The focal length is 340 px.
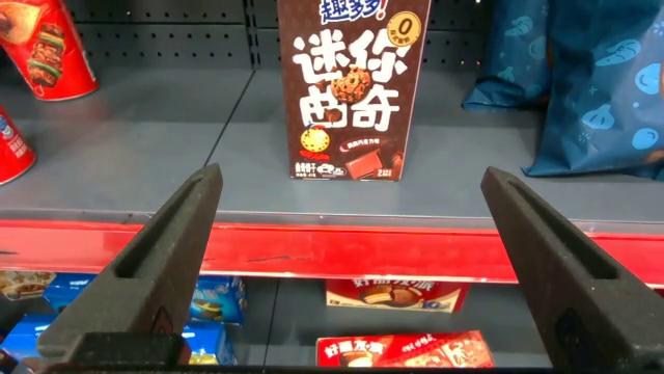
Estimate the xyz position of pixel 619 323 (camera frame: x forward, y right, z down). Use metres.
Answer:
(0.066, 0.057, 0.027)

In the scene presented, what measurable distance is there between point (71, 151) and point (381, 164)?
292 millimetres

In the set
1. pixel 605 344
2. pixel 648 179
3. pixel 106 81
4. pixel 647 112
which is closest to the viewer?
pixel 605 344

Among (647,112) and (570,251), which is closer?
(570,251)

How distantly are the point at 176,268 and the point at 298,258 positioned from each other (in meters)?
0.174

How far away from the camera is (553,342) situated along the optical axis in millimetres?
84

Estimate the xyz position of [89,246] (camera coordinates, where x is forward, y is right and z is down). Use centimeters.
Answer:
(25.5, -18.3, 4.6)

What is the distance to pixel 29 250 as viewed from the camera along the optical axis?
0.256m

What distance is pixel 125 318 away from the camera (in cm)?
6.5

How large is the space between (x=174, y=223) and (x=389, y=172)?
8.75 inches

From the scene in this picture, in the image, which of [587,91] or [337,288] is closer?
[587,91]

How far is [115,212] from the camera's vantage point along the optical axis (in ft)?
0.840

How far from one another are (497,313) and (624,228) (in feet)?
1.476

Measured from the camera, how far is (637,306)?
0.227 feet

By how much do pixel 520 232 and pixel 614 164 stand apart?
238mm

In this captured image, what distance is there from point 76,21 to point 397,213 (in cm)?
48.9

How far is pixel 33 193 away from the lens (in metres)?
0.272

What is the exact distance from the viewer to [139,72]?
46.7cm

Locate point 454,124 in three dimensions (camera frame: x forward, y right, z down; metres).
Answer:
(0.365, 0.134, -0.067)

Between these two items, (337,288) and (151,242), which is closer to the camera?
(151,242)

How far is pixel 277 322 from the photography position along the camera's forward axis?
0.616m

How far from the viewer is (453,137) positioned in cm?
34.3

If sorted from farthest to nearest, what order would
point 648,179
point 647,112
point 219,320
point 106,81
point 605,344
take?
point 219,320, point 106,81, point 648,179, point 647,112, point 605,344
